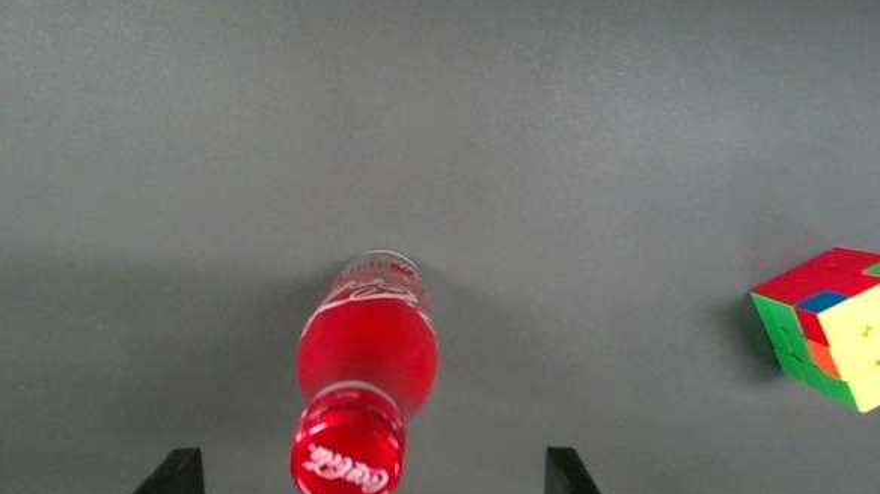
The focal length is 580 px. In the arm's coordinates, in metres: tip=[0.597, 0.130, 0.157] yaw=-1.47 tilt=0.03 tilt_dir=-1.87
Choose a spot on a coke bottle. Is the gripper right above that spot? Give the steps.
Coke bottle: pixel (363, 380)
Spot straight below the gripper: (368, 459)
Gap right in the picture ≈ 0.000 m
Gap up in the picture ≈ 0.019 m
Picture right, in the arm's axes = (cos(yaw), sin(yaw)) = (cos(-1.47), sin(-1.47)) = (0.101, -0.995)
Picture up, in the arm's axes = (-sin(yaw), cos(yaw)) = (0.995, 0.101)
Move = gap right × picture right + gap up × picture up = 0.000 × (0.101, -0.995) + 0.019 × (0.995, 0.101) = (0.019, 0.002) m
Goal = tip + move = (0.597, 0.130) + (0.019, 0.002) = (0.616, 0.132) m
Distance to move = √(0.019² + 0.002²) = 0.019 m
Lined up (within 0.02 m)? 0.019 < 0.02, so yes
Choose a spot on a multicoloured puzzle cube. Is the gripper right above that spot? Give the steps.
Multicoloured puzzle cube: pixel (823, 327)
Spot straight below the gripper: (368, 459)
Gap right in the picture ≈ 0.216 m
Gap up in the picture ≈ -0.001 m
Picture right, in the arm's axes = (cos(yaw), sin(yaw)) = (cos(-1.47), sin(-1.47)) = (0.101, -0.995)
Picture up, in the arm's axes = (-sin(yaw), cos(yaw)) = (0.995, 0.101)
Move = gap right × picture right + gap up × picture up = 0.216 × (0.101, -0.995) + (-0.001) × (0.995, 0.101) = (0.021, -0.215) m
Goal = tip + move = (0.597, 0.130) + (0.021, -0.215) = (0.618, -0.085) m
Distance to move = √(0.021² + (-0.215)²) = 0.216 m
Lined up (within 0.02 m)? 0.216 ≥ 0.02, so no
